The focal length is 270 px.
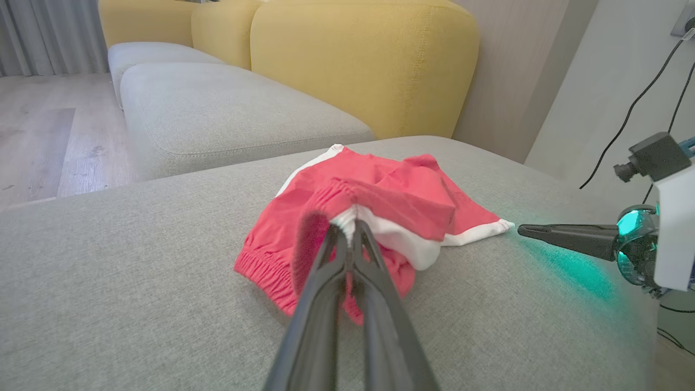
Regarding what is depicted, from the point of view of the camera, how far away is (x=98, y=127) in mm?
1365

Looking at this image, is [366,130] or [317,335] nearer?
[317,335]

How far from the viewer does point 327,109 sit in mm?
797

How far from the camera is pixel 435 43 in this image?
0.68 m

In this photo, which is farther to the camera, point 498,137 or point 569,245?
point 498,137

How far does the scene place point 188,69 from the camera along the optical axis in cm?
102.8

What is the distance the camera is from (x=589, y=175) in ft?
2.89

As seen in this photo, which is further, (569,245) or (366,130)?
(366,130)

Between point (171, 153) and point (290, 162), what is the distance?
26.1cm

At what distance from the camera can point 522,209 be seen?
0.36m

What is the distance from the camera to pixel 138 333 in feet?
0.51

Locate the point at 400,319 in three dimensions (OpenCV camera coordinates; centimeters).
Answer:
(1.3, 2.8, 6.6)

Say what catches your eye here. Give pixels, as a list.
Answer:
- shorts (396, 200)

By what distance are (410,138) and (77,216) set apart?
565 millimetres

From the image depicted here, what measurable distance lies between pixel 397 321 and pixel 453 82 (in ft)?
2.89

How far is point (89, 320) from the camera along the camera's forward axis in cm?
15.7

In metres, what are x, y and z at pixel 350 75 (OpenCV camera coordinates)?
(0.009, -0.429, 0.859)

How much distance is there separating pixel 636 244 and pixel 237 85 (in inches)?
38.94
